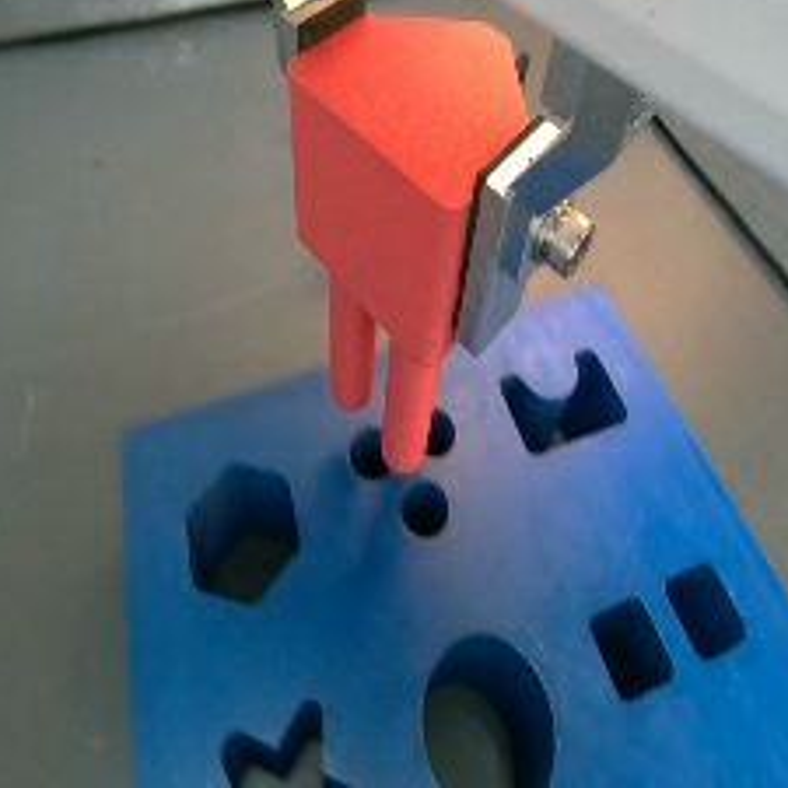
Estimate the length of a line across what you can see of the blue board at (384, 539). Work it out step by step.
True size ≈ 23.6 cm
Endpoints: (127, 539), (751, 539)
Size in pixels = 751 - 127 = 624 px
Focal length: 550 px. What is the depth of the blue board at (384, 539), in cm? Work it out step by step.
Distance from the camera = focal length · true size / size in pixels = 550 · 23.6 / 624 = 20.8 cm
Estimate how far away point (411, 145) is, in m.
0.120
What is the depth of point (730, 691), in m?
0.183
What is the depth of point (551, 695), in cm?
18.0
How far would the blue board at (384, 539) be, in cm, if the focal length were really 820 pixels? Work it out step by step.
Distance from the camera = focal length · true size / size in pixels = 820 · 23.6 / 624 = 31.0 cm
